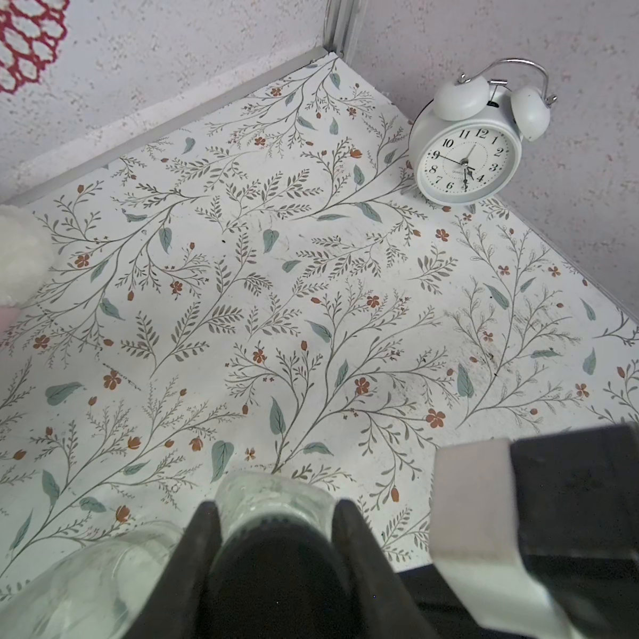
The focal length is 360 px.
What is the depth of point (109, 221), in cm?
39.6
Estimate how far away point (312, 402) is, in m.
0.336
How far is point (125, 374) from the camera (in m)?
0.335
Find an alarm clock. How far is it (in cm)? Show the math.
Location: (475, 125)
Edges: (434, 96), (520, 158)
Apparent size = √((520 − 434)² + (158 − 96)²) = 106 px
Actual size ≈ 10.6 cm
Distance = focal length × actual size / apparent size = 360 × 10.6 / 106 = 36.0 cm
